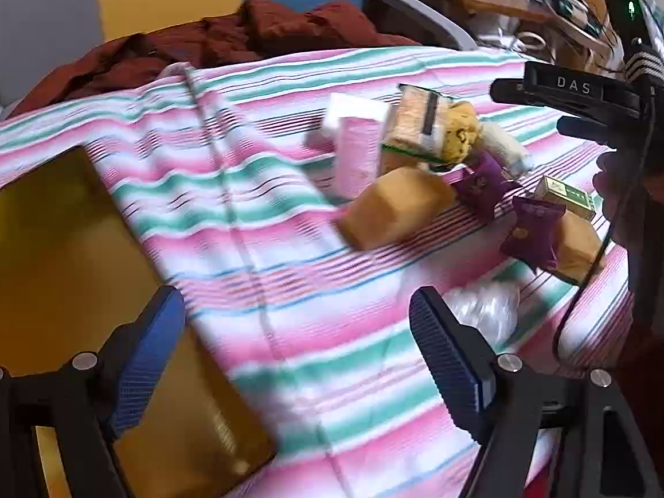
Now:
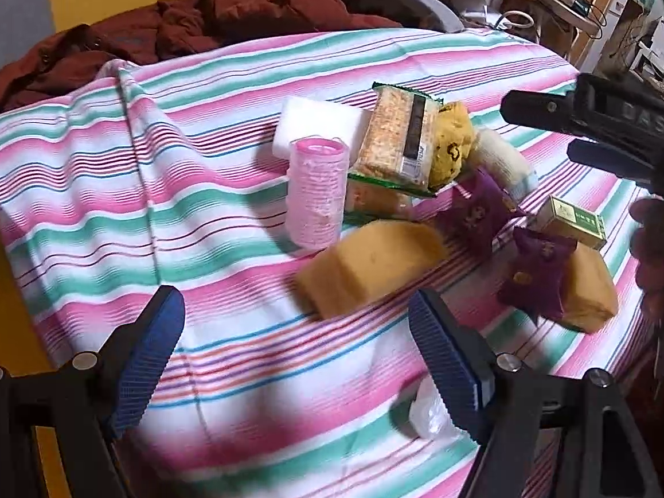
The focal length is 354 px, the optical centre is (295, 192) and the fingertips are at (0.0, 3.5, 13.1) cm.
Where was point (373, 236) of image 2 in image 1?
[400, 178]
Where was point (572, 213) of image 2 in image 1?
[563, 188]
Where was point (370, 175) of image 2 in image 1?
[396, 146]
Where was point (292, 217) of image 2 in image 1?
[339, 173]
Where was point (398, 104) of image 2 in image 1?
[417, 98]
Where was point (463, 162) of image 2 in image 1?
[470, 147]
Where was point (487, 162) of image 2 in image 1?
[490, 147]
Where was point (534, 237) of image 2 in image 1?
[529, 203]
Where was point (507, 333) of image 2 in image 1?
[508, 278]
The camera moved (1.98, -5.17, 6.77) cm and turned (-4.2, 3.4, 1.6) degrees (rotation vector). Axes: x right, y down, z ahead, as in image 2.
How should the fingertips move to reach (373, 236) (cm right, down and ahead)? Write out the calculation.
Match in image 1: (400, 178)
Lens distortion: small
With the camera's turn undone = (400, 178) rotated by (4.2, -3.4, -1.6) degrees = (377, 150)
Shift in y = 150 − 236 = -86 px
Pixels from centre = 150 − 192 = -42 px
Depth = (focal length × move down − pixels from centre × move ahead) / shift = (354 × (-5.17) − (-42) × 6.77) / (-86) = (-1830.18 − (-284.34)) / (-86) = -1545.84 / (-86) = 18.0 cm
Right of the camera = (x − centre x) × depth / focal length = (373 − 295) × 18.0 / 354 = 4.0 cm
Down from the camera = (y − centre y) × depth / focal length = (236 − 192) × 18.0 / 354 = 2.2 cm
From the fingertips = (right, down, depth) − fingertips = (4.0, 2.2, 18.0) − (0.0, 3.5, 13.1) = (4.0, -1.3, 4.9) cm
Between the fingers? no
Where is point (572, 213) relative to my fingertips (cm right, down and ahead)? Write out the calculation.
Match in image 1: (563, 188)
Lens distortion: too large to triangulate
Depth by eye ≈ 24.1 cm
Right of the camera ≈ 24.4 cm
Down from the camera ≈ 1.8 cm
From the fingertips = (right, down, depth) − fingertips = (24.4, 1.8, 24.1) − (0.0, 3.5, 13.1) = (24.4, -1.7, 11.0) cm
Between the fingers? no
